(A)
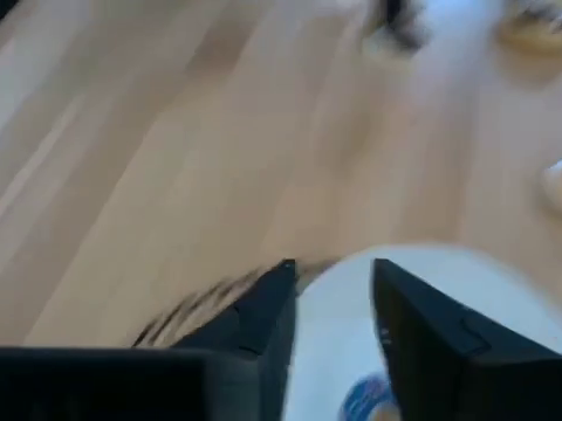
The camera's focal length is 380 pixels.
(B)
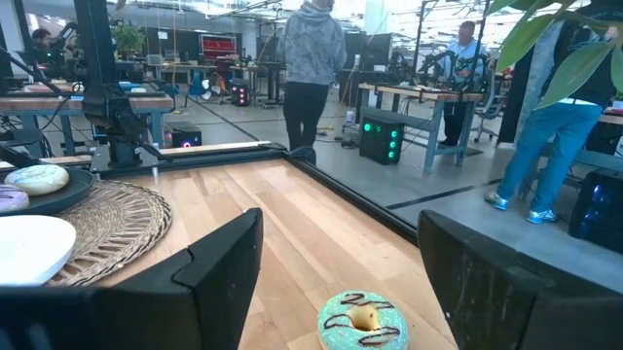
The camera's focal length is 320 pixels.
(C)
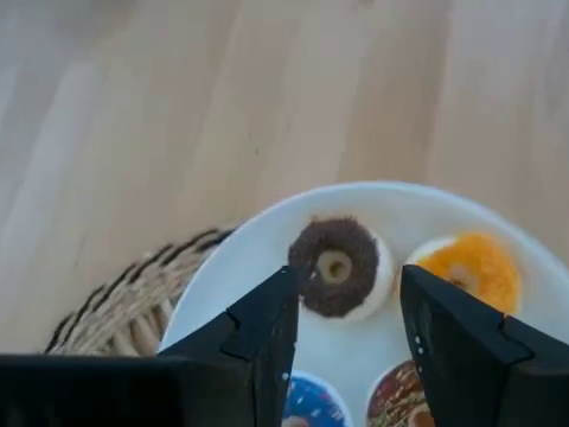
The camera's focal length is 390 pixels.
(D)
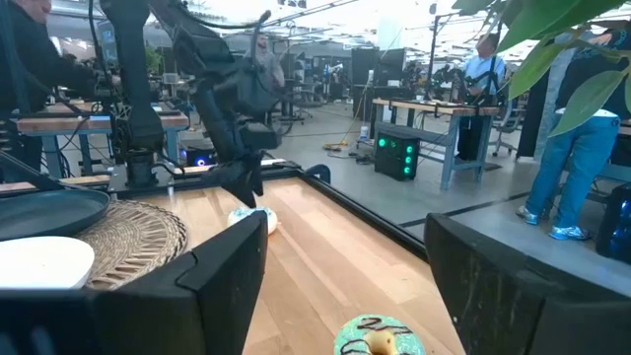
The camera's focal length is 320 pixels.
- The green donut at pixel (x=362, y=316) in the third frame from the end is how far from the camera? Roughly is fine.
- 12 in.
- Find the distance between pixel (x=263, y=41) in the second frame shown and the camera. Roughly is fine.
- 214 in.
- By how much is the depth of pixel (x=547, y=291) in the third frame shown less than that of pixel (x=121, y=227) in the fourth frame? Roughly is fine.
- 15 in.
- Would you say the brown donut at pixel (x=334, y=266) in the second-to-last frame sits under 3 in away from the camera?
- No.
